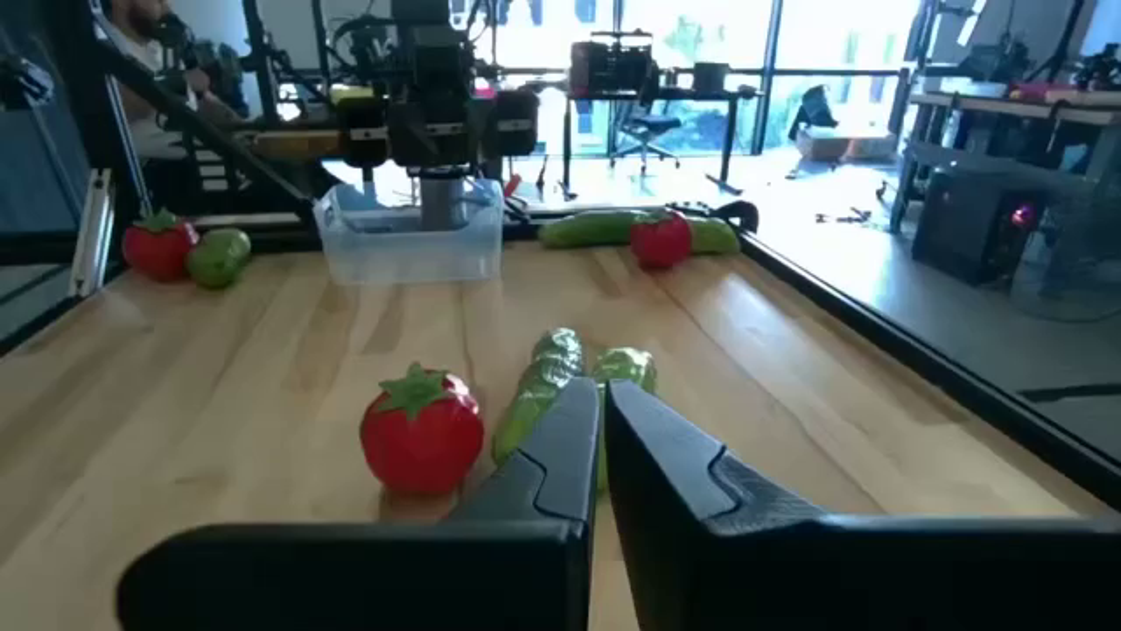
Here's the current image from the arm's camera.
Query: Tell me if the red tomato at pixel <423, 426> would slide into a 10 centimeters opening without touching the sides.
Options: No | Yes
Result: Yes
